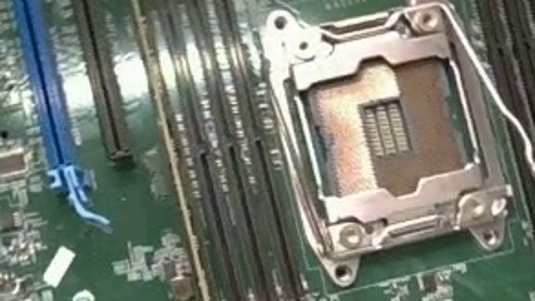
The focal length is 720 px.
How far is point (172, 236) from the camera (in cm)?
25.8
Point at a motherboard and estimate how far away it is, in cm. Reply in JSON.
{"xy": [245, 88], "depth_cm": 26.0}
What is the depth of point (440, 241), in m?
0.262
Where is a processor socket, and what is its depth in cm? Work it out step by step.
Position in the image: (388, 135)
Edges: (360, 19), (414, 242)
Span in the image = √((414 − 360)² + (242 − 19)²) = 229 px
Actual span ≈ 8.3 cm
Distance from the camera = focal length × actual span / span in the image = 720 × 8.3 / 229 = 26.1 cm
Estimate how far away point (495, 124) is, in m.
0.265
